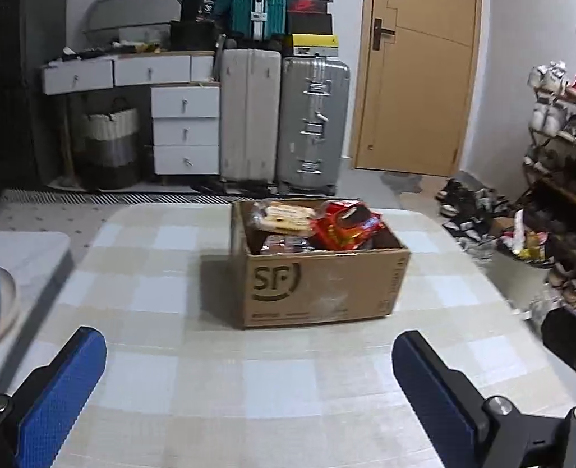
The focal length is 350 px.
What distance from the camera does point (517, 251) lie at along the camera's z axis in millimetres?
1133

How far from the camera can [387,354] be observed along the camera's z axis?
445mm

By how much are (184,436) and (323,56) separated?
6.616 feet

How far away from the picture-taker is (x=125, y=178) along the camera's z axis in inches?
77.77

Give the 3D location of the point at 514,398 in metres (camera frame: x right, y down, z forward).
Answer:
(0.327, 0.227, 0.371)

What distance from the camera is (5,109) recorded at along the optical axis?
1592 millimetres

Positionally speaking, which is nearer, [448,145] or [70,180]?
[70,180]

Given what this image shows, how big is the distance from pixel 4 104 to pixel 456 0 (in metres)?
3.361

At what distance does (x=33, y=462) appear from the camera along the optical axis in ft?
0.186

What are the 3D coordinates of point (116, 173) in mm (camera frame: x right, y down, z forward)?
(-1045, -379, 1920)

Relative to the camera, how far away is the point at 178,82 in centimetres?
174.0

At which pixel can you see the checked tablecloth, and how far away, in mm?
[259,440], 320 mm

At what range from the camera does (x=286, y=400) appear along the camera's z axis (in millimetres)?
372

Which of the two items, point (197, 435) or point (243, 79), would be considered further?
point (243, 79)

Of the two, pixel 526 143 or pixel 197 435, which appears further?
pixel 526 143

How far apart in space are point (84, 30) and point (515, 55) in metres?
3.150

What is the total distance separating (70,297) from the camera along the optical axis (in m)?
0.471

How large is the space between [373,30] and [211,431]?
8.384 feet
